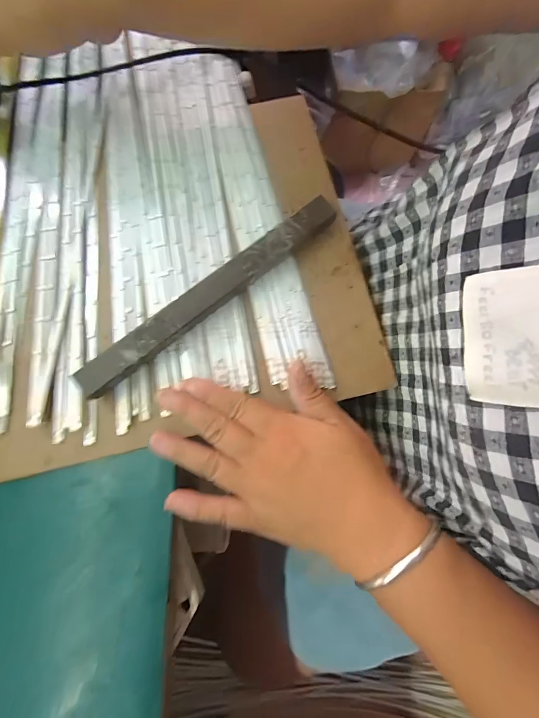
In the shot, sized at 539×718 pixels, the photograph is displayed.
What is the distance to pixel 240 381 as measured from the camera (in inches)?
10.12

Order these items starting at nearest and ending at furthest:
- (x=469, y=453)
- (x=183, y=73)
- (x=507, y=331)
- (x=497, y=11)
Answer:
(x=507, y=331) → (x=469, y=453) → (x=497, y=11) → (x=183, y=73)

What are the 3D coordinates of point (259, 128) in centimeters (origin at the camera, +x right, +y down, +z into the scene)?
(-0.8, -19.7, 30.5)

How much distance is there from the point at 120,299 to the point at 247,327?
0.098 m

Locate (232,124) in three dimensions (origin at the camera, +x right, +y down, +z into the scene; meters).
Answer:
(-0.031, -0.201, 0.306)

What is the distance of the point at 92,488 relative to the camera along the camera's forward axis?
0.249m

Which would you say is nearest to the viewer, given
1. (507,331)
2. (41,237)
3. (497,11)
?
(507,331)

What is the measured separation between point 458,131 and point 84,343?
1.202 meters

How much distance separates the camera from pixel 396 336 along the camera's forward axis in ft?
0.892

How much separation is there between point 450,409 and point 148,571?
0.208m

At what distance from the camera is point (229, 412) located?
24.0cm

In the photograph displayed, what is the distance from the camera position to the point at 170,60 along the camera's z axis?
308 mm

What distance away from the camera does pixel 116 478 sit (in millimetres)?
251

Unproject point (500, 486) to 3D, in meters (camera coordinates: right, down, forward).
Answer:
(0.100, 0.055, 0.162)

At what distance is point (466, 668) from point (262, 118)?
15.59 inches

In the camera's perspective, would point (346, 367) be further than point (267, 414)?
Yes

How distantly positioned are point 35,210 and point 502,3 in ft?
1.131

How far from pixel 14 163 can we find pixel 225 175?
0.176m

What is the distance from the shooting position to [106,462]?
9.90 inches

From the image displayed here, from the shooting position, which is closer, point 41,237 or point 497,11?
point 497,11

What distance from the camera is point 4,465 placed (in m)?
0.246

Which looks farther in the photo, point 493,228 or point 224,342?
point 224,342

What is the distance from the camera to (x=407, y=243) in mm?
262
